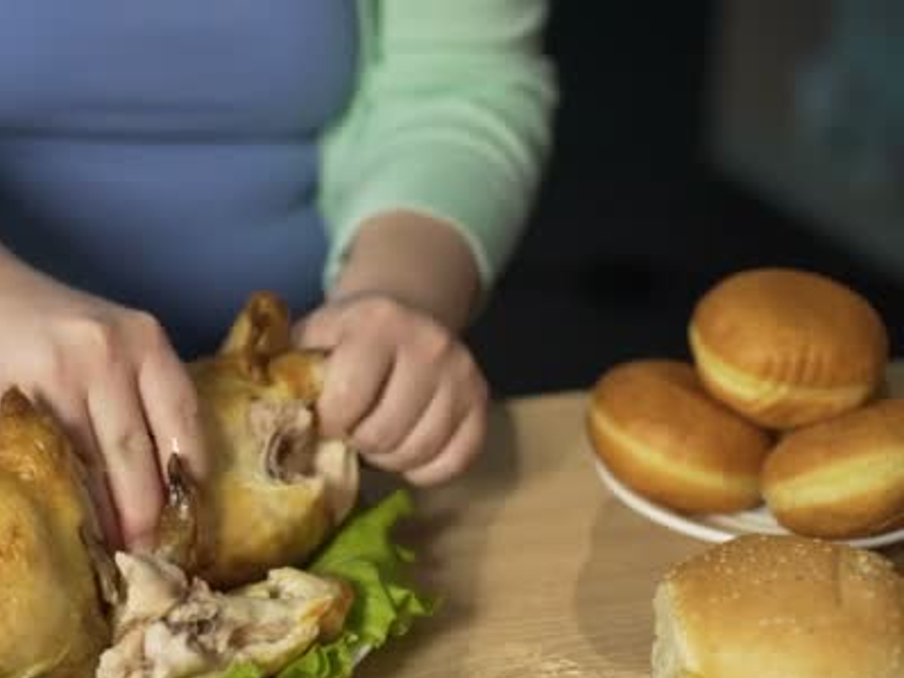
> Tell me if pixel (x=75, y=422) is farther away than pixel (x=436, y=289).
No.
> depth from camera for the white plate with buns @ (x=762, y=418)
1.23 meters.
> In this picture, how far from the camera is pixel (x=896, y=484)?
1.16 meters.
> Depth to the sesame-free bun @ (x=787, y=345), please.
1.20 meters.
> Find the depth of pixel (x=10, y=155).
1.44 meters.
